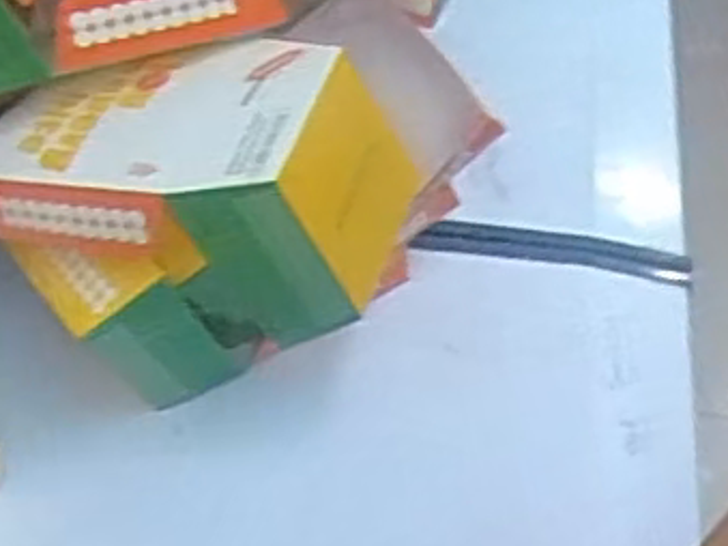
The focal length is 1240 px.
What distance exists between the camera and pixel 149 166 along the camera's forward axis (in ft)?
1.748

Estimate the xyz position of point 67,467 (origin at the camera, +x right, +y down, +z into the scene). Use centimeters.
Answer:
(-14.1, 9.3, 62.7)

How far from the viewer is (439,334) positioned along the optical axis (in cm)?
68.4

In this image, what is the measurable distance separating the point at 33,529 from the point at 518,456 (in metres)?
0.238

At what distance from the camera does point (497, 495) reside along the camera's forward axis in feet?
2.087

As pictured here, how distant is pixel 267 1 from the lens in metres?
0.574

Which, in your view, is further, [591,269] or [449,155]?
[591,269]

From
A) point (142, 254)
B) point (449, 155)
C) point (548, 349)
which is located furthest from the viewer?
point (548, 349)

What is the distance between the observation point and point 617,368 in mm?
673

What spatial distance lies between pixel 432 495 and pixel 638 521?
0.105 metres

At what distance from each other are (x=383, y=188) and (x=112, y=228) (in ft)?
0.429

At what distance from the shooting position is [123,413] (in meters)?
0.638

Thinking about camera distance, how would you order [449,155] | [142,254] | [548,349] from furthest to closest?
1. [548,349]
2. [449,155]
3. [142,254]

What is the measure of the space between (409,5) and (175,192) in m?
0.349

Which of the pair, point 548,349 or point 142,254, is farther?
point 548,349

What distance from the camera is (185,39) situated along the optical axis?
0.575m

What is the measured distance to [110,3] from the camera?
0.550m

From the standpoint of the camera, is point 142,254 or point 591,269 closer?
point 142,254

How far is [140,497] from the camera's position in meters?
0.628

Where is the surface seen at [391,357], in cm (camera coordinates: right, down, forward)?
(1.6, 4.5, 67.4)

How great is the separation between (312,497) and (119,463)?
0.096 meters

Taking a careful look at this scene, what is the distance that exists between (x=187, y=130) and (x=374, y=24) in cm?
15.8

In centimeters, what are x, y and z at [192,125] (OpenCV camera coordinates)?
(-7.4, -6.5, 54.9)
